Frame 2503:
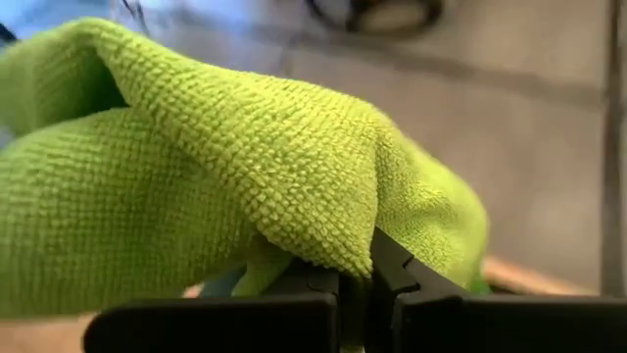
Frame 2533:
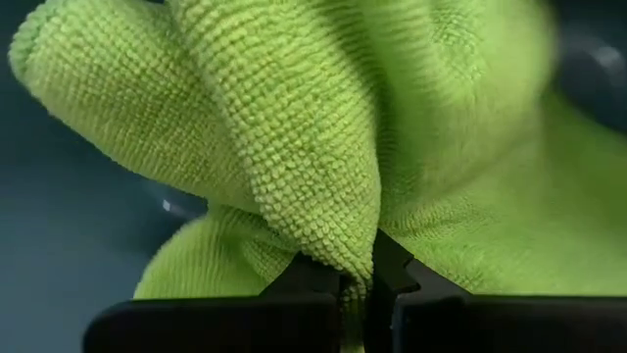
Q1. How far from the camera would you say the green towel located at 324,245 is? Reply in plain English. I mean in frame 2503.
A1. Estimated at 0.071 m.

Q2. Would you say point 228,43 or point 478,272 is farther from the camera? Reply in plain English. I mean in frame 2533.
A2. It would be point 478,272.

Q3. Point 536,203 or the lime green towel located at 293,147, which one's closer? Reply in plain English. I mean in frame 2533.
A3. It's the lime green towel located at 293,147.

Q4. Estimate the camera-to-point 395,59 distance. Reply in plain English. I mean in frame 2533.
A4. That's 0.079 m.

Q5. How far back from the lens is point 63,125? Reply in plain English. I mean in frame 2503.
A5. Looks like 0.075 m.

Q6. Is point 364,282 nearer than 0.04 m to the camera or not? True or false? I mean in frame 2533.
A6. false

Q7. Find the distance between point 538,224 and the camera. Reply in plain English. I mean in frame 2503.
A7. About 1.246 m.

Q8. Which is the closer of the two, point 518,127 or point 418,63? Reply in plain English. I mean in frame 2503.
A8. Should be point 518,127.

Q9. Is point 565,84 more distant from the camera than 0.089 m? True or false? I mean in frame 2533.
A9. true

